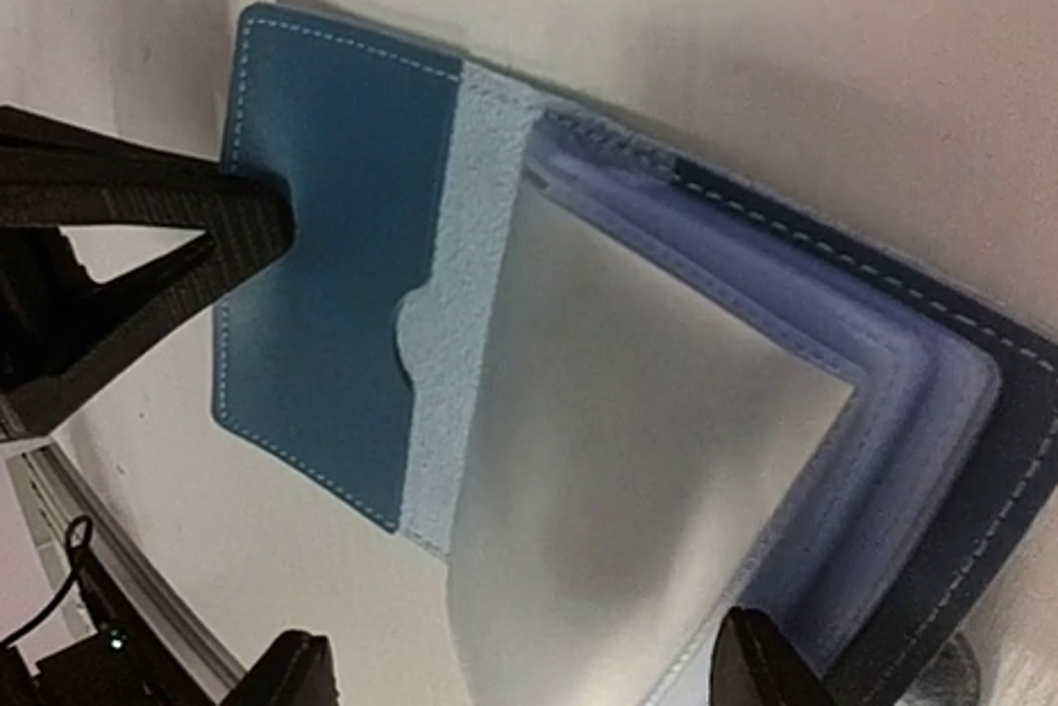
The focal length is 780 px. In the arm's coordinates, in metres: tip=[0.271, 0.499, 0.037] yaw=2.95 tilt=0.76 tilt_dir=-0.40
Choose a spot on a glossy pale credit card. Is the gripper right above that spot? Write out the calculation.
Glossy pale credit card: pixel (639, 475)
Spot straight below the gripper: (618, 575)
Error right in the picture: about 0.001 m
Error up in the picture: about 0.019 m
Picture right, in the arm's axes = (cos(yaw), sin(yaw)) = (cos(2.95), sin(2.95)) = (-0.982, 0.190)
Picture up, in the arm's axes = (-sin(yaw), cos(yaw)) = (-0.190, -0.982)
Move = error right * picture right + error up * picture up = 0.001 * (-0.982, 0.190) + 0.019 * (-0.190, -0.982) = (-0.005, -0.018) m
Target = tip + move = (0.271, 0.499) + (-0.005, -0.018) = (0.266, 0.481) m
Distance to move = sqrt((-0.005)^2 + (-0.018)^2) = 0.019 m
Lined up (within 0.02 m)? 0.019 < 0.02, so yes
